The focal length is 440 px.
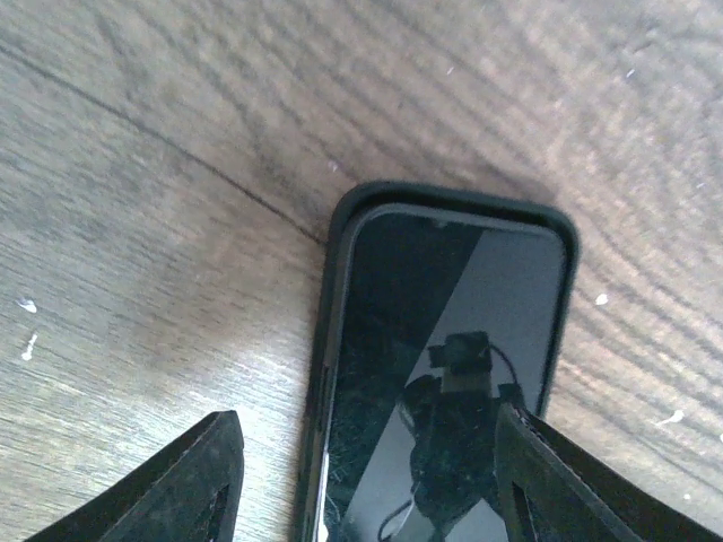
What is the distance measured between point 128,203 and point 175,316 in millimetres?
31

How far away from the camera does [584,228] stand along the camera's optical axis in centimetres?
14.4

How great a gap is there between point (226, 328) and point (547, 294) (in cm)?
9.4

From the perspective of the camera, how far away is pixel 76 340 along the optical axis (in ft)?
0.362

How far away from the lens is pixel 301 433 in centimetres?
13.2

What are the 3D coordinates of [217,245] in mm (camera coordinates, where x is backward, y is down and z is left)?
(-114, -8, 38)

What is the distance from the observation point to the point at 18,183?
10.0 cm

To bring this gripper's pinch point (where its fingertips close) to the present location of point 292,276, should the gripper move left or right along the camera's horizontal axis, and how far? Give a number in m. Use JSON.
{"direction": "left", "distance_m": 0.021}

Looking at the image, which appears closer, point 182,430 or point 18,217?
point 18,217

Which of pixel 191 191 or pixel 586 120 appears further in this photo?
pixel 586 120

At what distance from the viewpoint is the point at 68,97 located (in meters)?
0.099

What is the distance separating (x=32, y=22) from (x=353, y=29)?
7.1 centimetres

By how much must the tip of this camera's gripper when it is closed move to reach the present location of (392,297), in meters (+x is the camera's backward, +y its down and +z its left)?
(-0.025, -0.029, -0.007)

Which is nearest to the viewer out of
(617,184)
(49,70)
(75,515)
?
(75,515)

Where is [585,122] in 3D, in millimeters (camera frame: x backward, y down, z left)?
(-135, -47, -68)

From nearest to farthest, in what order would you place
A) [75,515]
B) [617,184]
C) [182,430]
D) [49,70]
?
[75,515]
[49,70]
[182,430]
[617,184]

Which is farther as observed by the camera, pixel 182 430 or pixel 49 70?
pixel 182 430

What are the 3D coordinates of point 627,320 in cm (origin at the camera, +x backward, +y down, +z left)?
(-15.7, 1.6, -9.4)

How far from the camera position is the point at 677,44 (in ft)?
0.454

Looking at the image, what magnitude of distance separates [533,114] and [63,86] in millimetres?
122

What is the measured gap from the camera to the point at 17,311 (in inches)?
4.15

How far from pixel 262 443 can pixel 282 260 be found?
0.055 metres

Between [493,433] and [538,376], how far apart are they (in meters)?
0.023

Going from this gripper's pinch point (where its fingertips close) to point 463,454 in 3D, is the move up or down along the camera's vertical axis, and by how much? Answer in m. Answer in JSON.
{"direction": "down", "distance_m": 0.022}

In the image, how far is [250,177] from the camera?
0.371 ft

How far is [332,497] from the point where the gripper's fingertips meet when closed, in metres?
0.049

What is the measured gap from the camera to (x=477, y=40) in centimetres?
12.1
